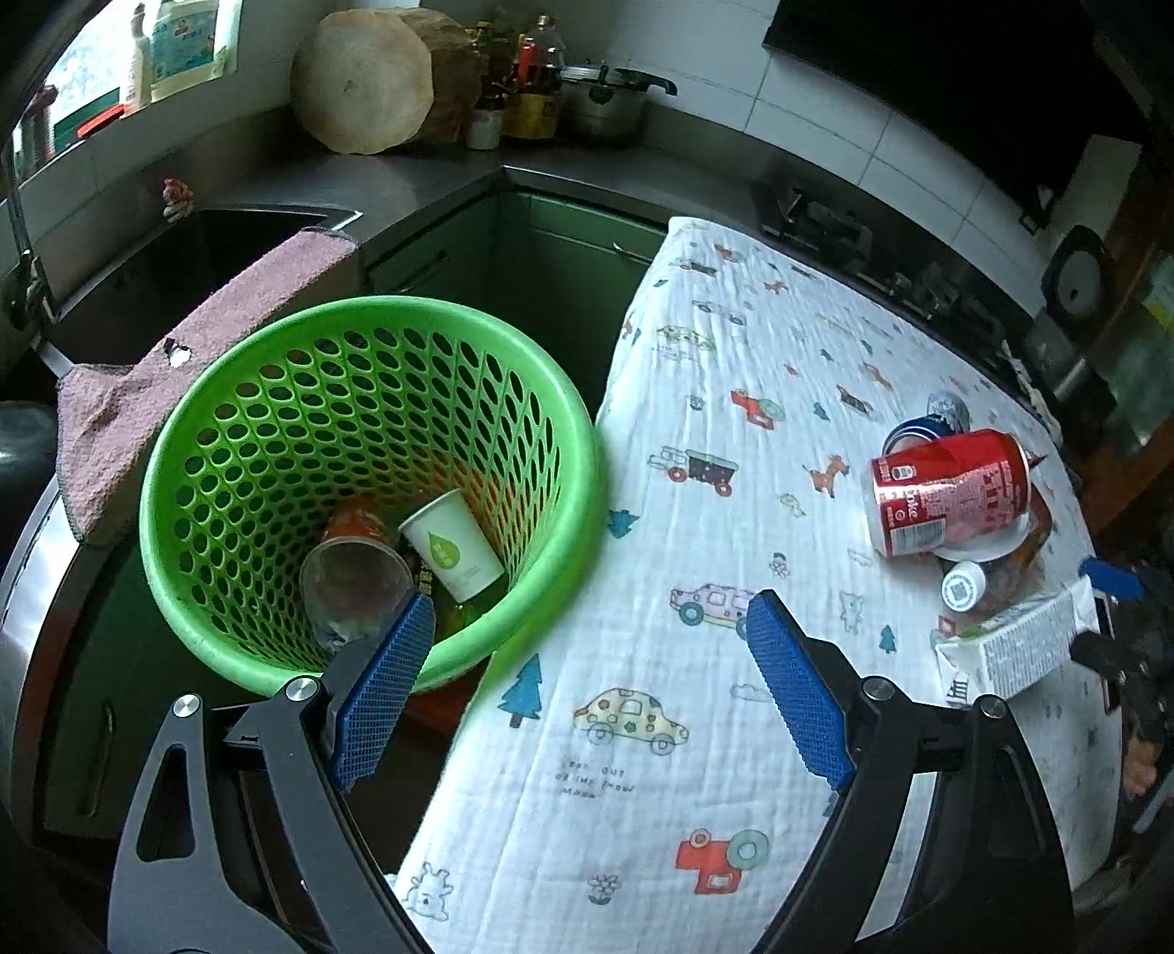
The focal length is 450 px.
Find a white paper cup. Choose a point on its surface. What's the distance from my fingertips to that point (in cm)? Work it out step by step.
Where the fingertips would meet: pixel (590, 591), depth ≈ 13.1 cm
White paper cup: pixel (456, 544), depth ≈ 35.6 cm
Ahead = object depth − fingertip depth = 35.6 − 13.1 = 22.5 cm
Right of the fingertips ≈ -11.0 cm
Down from the fingertips ≈ 2.3 cm
Distance = √(ahead² + right² + down²) = √(22.5² + (-11.0)² + 2.3²) = 25.2 cm
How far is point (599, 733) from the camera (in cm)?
16.6
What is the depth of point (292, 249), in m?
0.348
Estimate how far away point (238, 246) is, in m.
0.444
